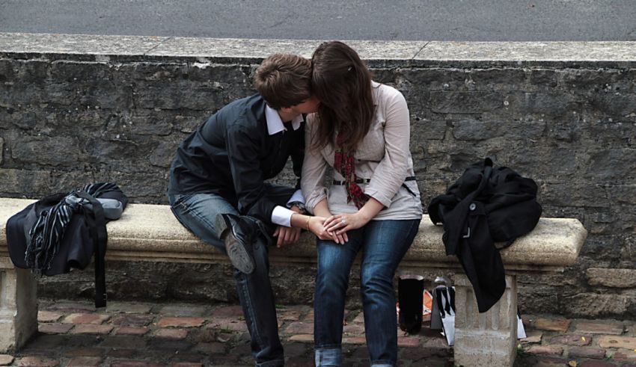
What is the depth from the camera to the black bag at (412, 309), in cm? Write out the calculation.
Edges: (411, 277), (411, 334)
Actual size across the line of sight: about 26.6 cm
Apparent size = 334 - 277 = 57 px
Focal length: about 2020 px
Distance = focal length * actual size / apparent size = 2020 * 26.6 / 57 = 942.7 cm
